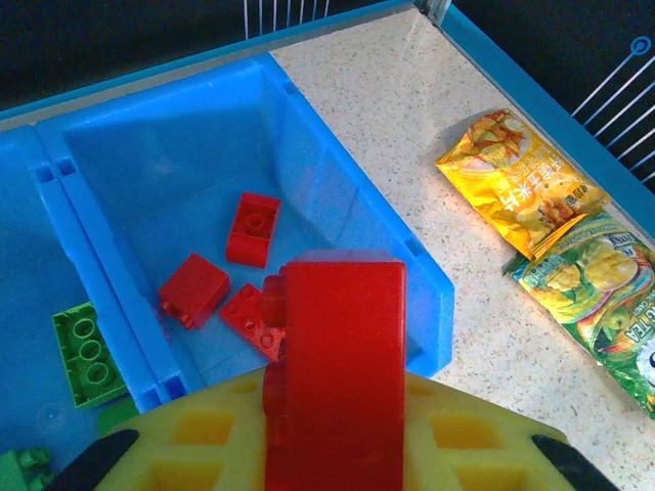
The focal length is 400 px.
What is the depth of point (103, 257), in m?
0.194
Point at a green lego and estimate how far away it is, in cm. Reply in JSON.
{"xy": [96, 383], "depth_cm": 24.4}
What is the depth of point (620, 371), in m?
0.311
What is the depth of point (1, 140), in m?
0.212
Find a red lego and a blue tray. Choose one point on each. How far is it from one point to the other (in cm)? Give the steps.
Red lego: at (191, 294), depth ≈ 27.2 cm
Blue tray: at (156, 164), depth ≈ 28.5 cm
Gap in the image plane ≈ 9.7 cm
Depth gap = 28.5 - 27.2 = 1.3 cm
Total distance = √(gap in the image plane² + depth gap²) = √(9.7² + 1.3²) = 9.8 cm
